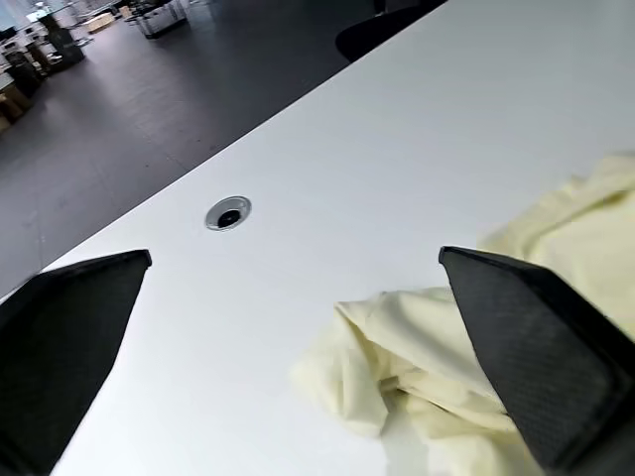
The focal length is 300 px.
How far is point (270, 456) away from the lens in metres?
0.199

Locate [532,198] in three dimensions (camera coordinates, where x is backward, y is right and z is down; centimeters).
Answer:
(-27.4, 19.7, -4.8)

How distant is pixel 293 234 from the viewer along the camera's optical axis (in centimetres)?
34.0

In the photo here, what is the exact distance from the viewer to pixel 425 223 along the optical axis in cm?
29.2

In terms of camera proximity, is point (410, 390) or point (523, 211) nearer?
point (410, 390)

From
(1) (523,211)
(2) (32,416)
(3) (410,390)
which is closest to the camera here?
(2) (32,416)

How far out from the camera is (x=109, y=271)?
0.079 m

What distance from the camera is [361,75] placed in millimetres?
556

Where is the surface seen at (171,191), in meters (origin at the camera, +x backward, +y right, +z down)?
(-0.481, -0.232, -0.095)

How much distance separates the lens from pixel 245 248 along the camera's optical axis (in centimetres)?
34.9

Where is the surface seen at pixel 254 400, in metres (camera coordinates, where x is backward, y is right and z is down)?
(-0.227, -0.047, 0.112)

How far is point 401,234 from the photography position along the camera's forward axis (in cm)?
29.2

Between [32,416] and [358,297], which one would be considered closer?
[32,416]

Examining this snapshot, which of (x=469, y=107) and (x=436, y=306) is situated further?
(x=469, y=107)

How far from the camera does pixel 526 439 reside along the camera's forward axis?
0.193ft

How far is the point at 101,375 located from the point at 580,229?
0.316 m

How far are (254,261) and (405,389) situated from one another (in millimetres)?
199

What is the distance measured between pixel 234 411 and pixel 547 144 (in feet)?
1.289

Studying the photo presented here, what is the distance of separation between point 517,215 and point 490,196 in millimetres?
33

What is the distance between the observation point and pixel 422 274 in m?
0.255

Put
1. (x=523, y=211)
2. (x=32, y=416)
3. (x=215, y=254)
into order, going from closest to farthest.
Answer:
(x=32, y=416) < (x=523, y=211) < (x=215, y=254)

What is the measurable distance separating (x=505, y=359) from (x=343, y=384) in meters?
0.166

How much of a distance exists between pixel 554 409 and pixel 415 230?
24.9cm
